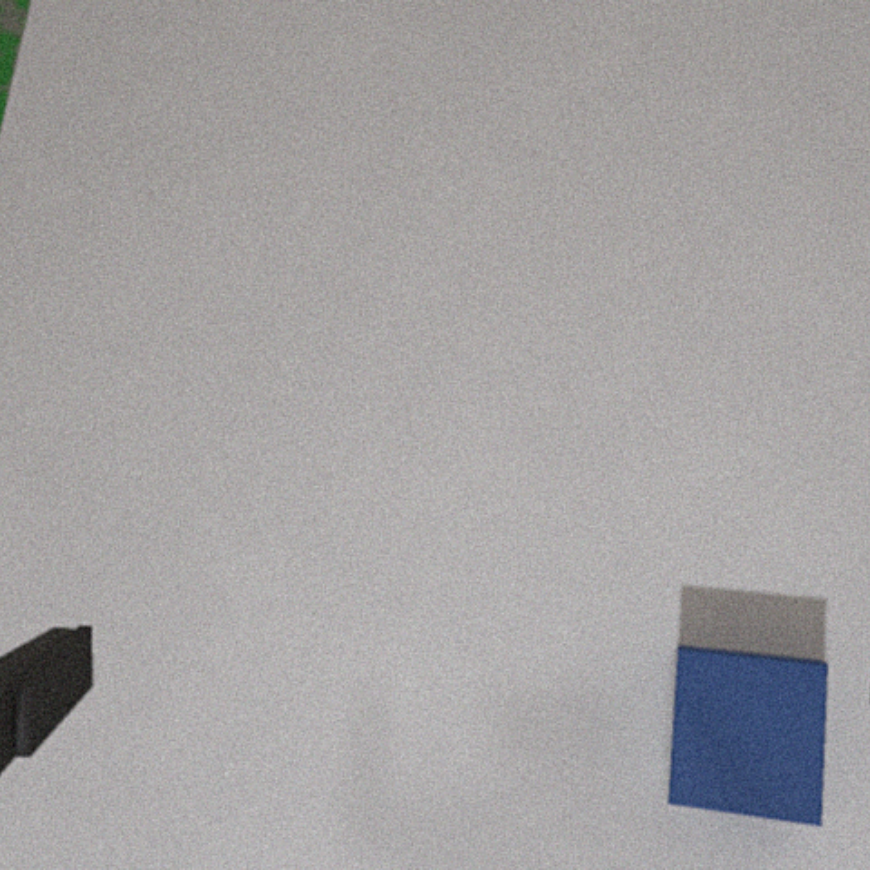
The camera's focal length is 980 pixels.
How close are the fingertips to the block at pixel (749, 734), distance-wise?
23.9 centimetres.

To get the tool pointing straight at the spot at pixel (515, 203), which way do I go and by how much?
Right: 2.5 centimetres; up: 8.2 centimetres.

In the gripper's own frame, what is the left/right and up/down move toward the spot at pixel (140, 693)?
Left: 13.3 centimetres; down: 12.1 centimetres.

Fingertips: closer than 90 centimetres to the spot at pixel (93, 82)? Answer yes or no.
Yes.

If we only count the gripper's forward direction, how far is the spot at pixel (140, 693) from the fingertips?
27.4 centimetres.

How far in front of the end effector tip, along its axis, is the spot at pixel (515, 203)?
30.0 centimetres.

